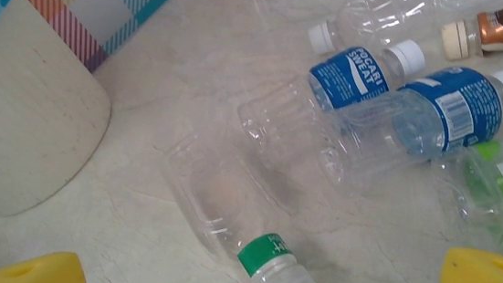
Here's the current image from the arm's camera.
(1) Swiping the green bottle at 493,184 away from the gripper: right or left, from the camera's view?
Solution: right
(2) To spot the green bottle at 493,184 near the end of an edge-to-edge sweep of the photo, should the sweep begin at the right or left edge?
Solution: left
